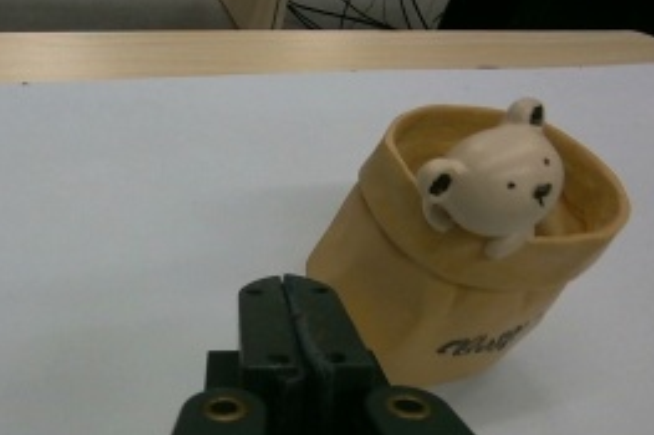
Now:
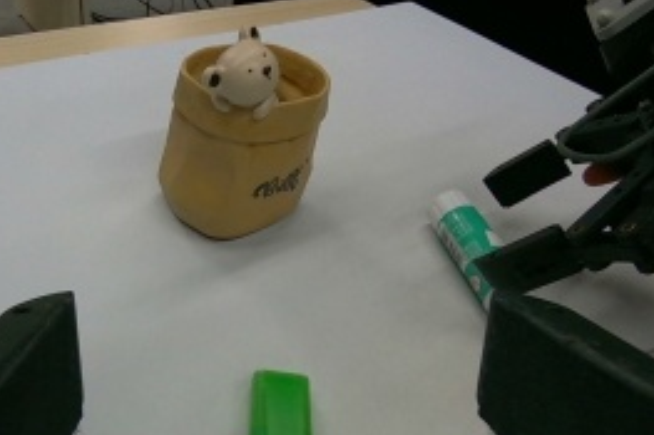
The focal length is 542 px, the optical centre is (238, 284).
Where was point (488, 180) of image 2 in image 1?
out of view
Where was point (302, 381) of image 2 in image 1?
out of view
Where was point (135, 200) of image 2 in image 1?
hidden
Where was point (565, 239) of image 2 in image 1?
moved
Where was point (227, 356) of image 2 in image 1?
out of view
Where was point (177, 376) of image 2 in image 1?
out of view
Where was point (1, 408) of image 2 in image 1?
on the gripper
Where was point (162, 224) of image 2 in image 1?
hidden
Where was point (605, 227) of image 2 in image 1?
moved
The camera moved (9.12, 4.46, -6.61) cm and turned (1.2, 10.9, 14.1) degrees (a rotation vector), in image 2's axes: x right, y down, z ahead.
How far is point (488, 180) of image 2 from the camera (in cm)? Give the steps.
Same point in image 1: out of view, so can't triangulate
Depth by eye ≈ 32.3 cm
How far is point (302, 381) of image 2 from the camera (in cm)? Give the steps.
Same point in image 1: out of view, so can't triangulate
Depth by eye ≈ 22.0 cm
